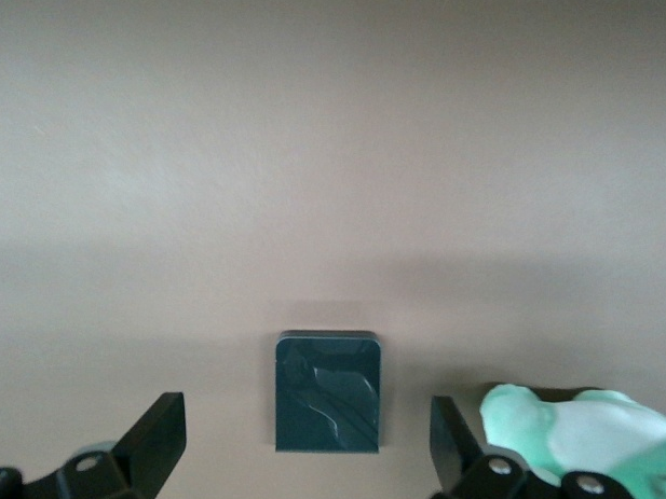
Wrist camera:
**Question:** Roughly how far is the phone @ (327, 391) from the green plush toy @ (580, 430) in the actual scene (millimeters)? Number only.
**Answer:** 155

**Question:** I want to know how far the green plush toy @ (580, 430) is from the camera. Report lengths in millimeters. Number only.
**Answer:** 226

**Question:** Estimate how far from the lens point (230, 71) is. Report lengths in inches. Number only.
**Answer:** 11

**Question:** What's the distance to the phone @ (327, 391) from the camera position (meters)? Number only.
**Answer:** 0.29

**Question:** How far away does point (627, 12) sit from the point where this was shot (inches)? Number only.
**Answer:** 11

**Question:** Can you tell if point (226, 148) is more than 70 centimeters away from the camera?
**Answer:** No.

